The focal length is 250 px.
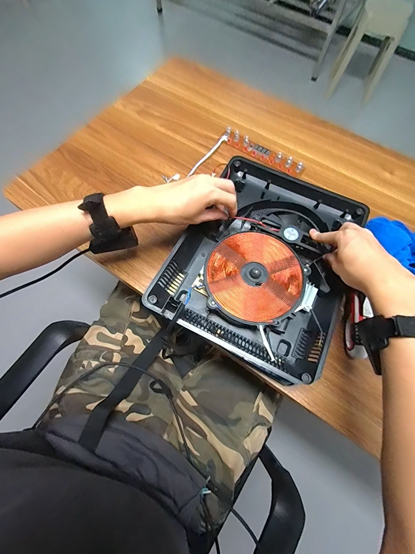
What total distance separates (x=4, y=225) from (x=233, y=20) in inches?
109.18

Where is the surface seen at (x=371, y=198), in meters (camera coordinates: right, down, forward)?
(0.355, -0.171, 0.534)

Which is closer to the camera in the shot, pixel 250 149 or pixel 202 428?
pixel 202 428

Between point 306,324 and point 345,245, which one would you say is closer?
point 345,245

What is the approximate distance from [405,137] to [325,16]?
1.130 meters

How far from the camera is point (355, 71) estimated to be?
6.190ft

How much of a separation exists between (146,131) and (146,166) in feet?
0.333

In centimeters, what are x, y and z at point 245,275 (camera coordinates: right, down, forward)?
(6.1, -0.2, 39.4)

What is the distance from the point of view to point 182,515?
1.333 feet

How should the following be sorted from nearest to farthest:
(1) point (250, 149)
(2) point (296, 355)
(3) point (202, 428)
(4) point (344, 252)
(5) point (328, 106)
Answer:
(4) point (344, 252) < (2) point (296, 355) < (3) point (202, 428) < (1) point (250, 149) < (5) point (328, 106)

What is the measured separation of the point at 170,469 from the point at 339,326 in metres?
0.379

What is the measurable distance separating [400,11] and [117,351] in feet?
7.636

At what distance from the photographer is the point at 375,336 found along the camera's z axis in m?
0.270

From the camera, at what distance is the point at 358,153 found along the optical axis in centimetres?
57.3

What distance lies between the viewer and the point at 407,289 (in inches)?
10.74

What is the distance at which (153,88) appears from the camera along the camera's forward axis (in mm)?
619

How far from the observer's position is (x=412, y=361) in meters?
0.238

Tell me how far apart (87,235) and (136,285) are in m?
0.138

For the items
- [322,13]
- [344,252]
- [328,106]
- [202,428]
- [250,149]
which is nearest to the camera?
[344,252]

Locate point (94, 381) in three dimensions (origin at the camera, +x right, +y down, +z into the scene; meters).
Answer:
(-0.236, 0.219, 0.517)

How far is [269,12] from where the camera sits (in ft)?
6.159

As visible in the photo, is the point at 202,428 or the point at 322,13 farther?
the point at 322,13

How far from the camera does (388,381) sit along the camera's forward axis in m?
0.249
